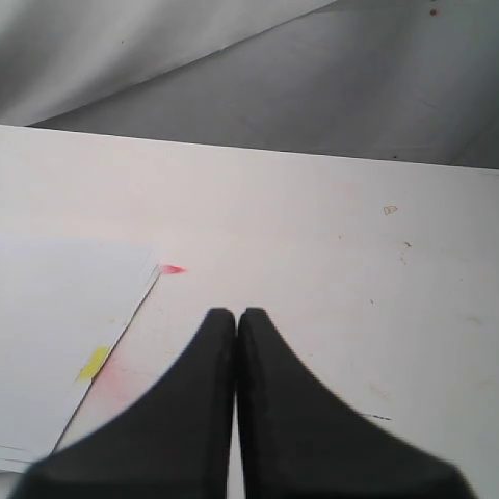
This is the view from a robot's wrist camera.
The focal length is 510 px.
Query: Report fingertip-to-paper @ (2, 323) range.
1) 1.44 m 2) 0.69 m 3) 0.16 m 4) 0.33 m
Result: 4) 0.33 m
